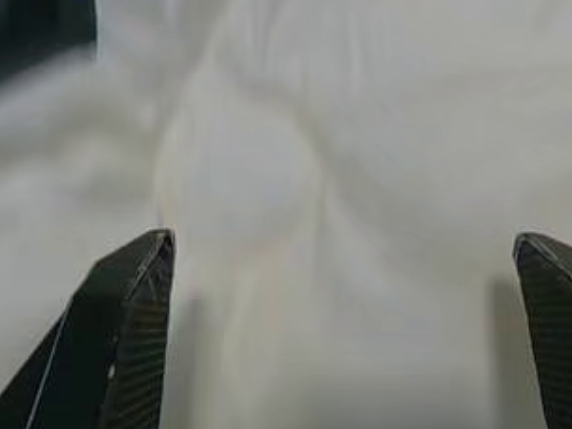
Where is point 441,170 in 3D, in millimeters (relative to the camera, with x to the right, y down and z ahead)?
(30, -8, 148)

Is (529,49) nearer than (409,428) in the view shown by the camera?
No

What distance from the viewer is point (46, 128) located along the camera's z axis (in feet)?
0.512

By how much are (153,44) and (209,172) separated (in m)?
0.033

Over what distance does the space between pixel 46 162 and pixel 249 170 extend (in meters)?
0.040

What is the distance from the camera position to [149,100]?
165 mm

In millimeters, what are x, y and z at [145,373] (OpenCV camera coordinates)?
(-17, 19, 94)

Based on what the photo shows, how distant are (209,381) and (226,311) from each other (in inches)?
0.52

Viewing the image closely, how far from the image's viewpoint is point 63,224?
0.151 metres

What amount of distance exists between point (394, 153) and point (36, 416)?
0.094 metres

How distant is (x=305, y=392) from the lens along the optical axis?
0.134 metres

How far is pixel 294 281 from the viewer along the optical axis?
14.6 centimetres

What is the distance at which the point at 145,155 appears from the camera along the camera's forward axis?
0.529ft

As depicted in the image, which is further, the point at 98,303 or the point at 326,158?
the point at 326,158

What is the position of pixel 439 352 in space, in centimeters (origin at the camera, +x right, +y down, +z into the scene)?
(2.6, 2.4, 13.6)

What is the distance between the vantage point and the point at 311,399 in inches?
5.25

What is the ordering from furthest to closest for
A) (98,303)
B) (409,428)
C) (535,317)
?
(409,428) > (535,317) > (98,303)

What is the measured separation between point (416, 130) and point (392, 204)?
1.6 centimetres

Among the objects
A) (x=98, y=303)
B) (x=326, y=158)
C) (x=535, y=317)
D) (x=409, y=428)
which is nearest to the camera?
(x=98, y=303)

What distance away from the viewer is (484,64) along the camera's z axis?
15.8 centimetres

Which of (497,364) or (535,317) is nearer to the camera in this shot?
(535,317)

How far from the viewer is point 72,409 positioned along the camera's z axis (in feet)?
0.246
